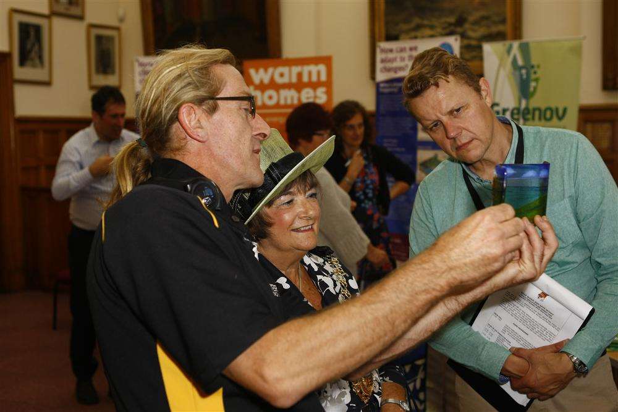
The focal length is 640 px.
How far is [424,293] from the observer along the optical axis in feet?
3.79

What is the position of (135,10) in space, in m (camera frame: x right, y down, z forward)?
(-2.53, -2.84, 9.35)

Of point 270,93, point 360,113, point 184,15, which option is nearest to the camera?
point 360,113

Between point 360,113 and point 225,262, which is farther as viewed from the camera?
point 360,113

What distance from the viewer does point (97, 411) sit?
4.28 meters

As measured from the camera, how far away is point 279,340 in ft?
3.61

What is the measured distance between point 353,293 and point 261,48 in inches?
261

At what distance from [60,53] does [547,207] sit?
26.0ft

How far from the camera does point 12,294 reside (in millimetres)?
7902

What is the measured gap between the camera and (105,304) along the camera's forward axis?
1281 millimetres

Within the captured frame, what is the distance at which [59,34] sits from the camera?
27.8 ft

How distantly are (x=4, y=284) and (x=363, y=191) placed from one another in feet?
17.6

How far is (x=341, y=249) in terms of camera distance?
3.68m

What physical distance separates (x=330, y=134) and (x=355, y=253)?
1.22m

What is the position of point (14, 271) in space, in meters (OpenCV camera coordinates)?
(-3.67, 0.82, 8.02)

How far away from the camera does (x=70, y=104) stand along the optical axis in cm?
865

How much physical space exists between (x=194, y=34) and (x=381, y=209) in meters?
5.25

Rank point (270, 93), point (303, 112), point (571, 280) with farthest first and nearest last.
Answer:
point (270, 93) > point (303, 112) > point (571, 280)

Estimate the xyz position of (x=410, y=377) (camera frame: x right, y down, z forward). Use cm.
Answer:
(50, 84, 317)

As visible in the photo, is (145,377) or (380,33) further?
(380,33)

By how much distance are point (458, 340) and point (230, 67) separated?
3.69ft

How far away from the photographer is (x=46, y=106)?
27.5 feet
